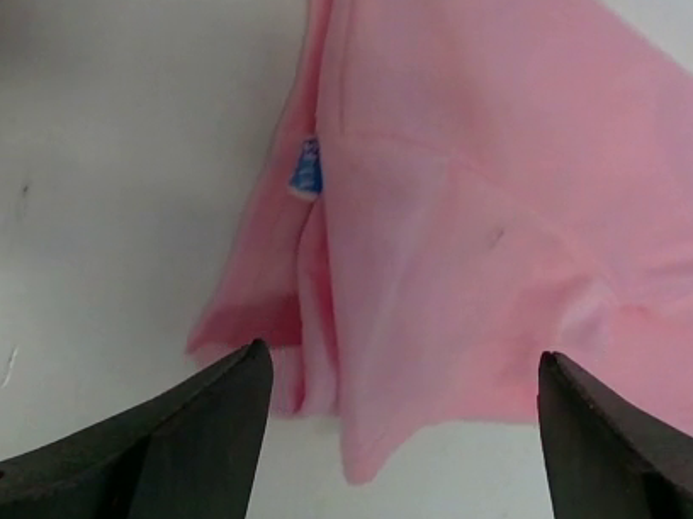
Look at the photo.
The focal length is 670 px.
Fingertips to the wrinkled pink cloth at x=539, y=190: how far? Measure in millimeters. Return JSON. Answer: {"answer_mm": 176}
